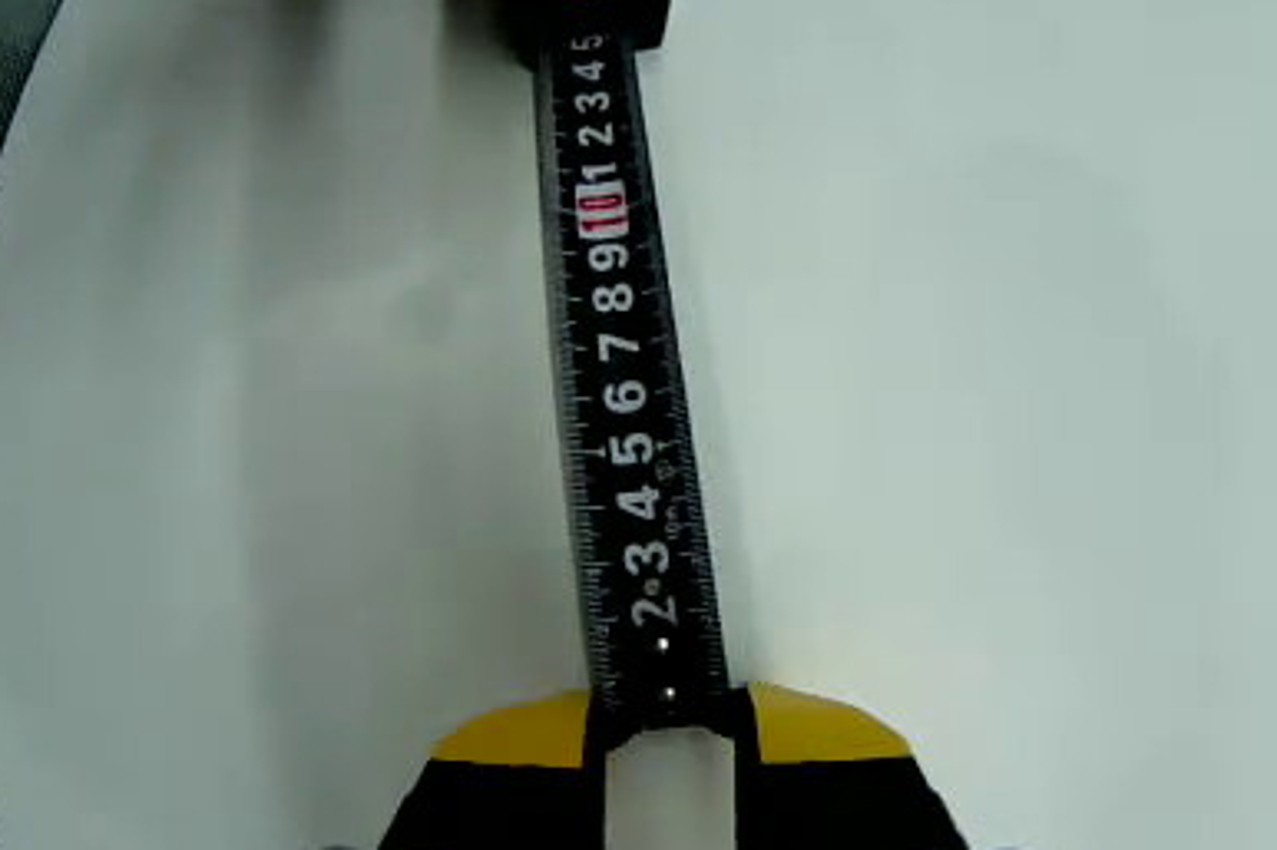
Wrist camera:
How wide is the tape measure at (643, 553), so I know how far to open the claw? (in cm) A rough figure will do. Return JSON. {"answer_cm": 2}
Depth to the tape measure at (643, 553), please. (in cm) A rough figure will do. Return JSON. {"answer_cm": 12}
